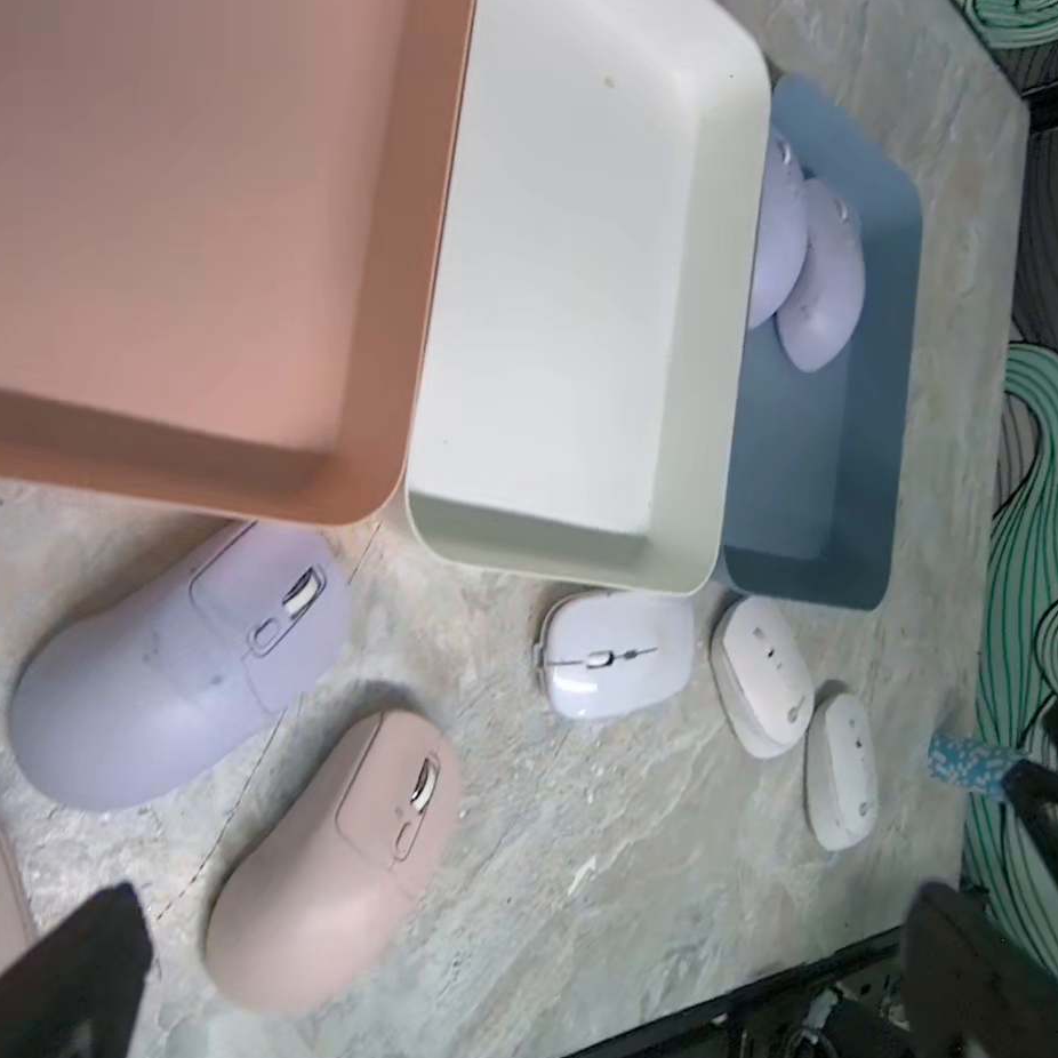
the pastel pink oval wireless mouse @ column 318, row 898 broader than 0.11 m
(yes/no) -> No
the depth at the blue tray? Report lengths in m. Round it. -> 0.52 m
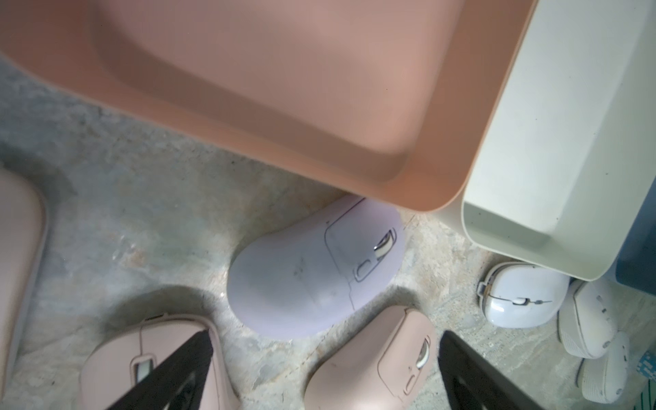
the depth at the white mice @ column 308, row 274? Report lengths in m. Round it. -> 0.11 m
